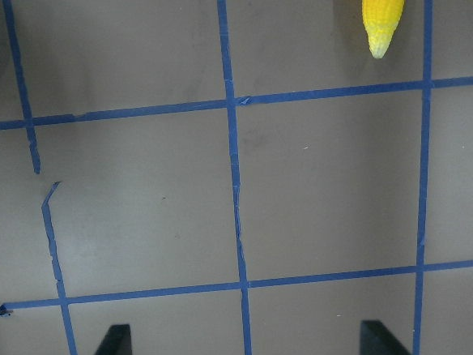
Does the corn sit on the left-hand side of the gripper in this picture? (Y/N)
Answer:
N
What's the forward offset of the corn from the fingertips along the tool axis? In inches, please. Roughly is fine.
Answer:
Still 10in.
